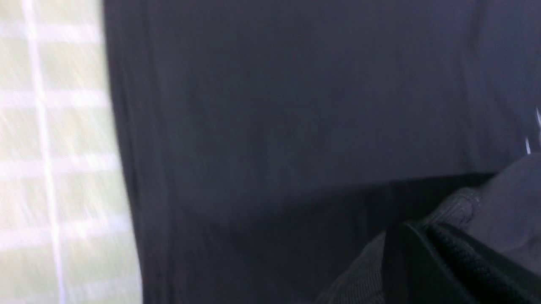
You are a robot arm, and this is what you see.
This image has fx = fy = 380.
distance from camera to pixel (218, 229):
280 millimeters.
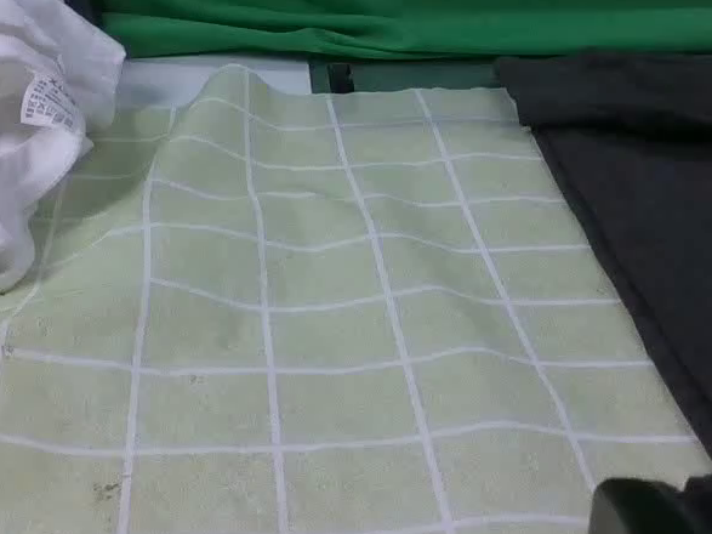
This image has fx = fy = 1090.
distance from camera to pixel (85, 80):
490 millimeters.
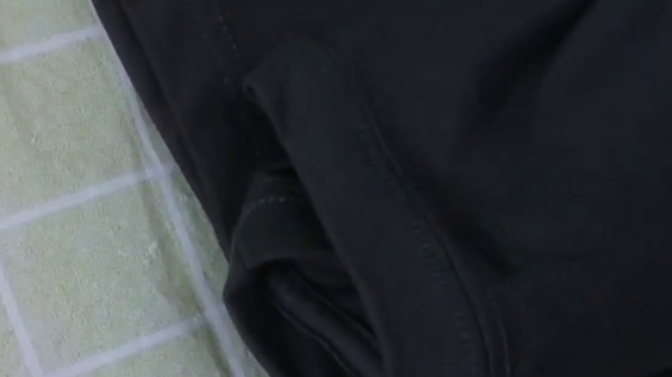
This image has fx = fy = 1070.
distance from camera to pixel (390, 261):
234 millimeters.
